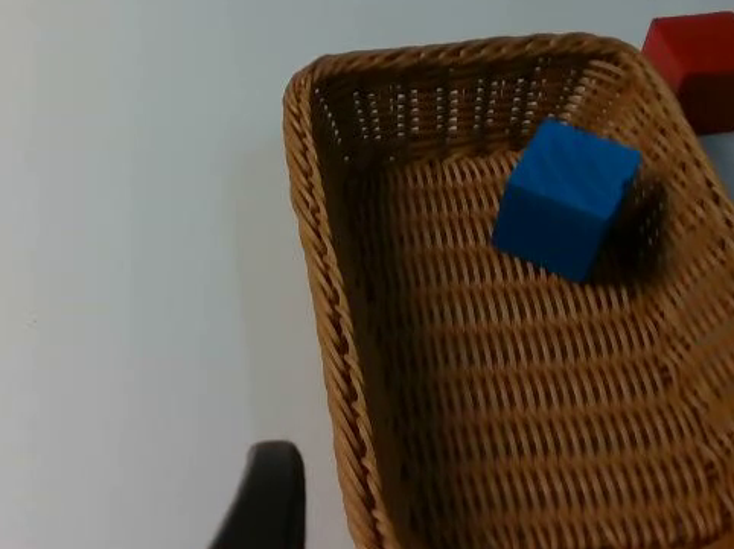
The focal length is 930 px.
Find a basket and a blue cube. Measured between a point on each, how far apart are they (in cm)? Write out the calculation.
Basket: at (538, 428), depth ≈ 42.5 cm
Blue cube: at (571, 177), depth ≈ 44.7 cm
Gap in the image plane ≈ 11.7 cm
Depth gap = 44.7 - 42.5 = 2.2 cm
Total distance = √(gap in the image plane² + depth gap²) = √(11.7² + 2.2²) = 11.9 cm
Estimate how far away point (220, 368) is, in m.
0.459
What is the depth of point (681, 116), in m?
0.470
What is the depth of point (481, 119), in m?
0.528
